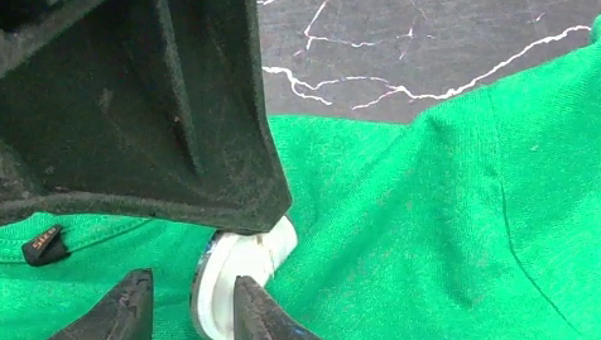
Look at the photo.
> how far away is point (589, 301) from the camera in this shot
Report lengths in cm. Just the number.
18.4
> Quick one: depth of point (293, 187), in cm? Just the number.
19.1
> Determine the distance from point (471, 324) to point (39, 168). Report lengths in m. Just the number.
0.146
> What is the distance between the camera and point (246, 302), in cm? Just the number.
11.6
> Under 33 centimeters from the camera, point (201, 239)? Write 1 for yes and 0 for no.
1
